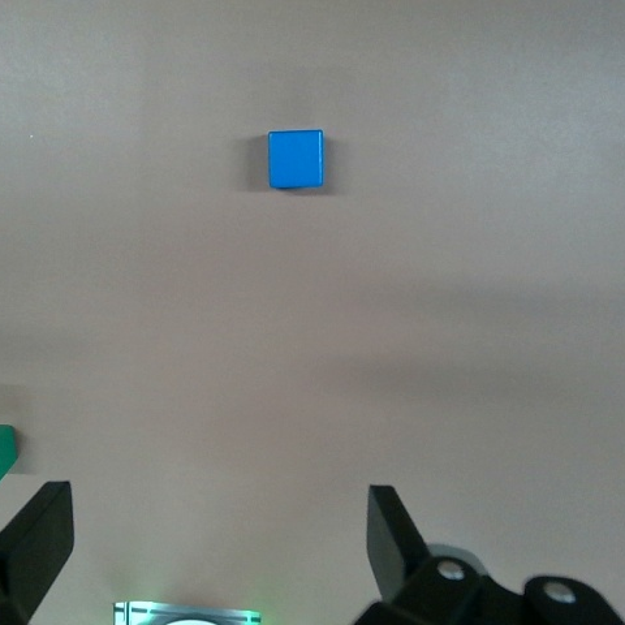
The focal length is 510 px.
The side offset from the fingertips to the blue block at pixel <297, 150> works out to five centimetres to the right.
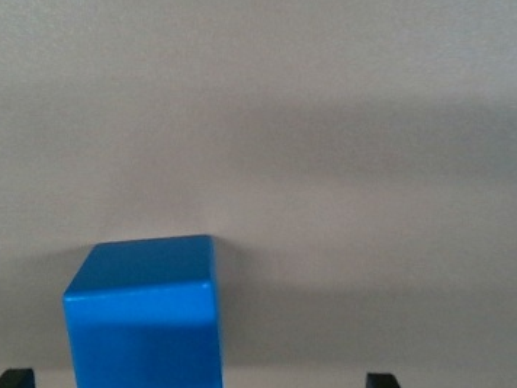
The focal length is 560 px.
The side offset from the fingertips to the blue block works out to two centimetres to the left.
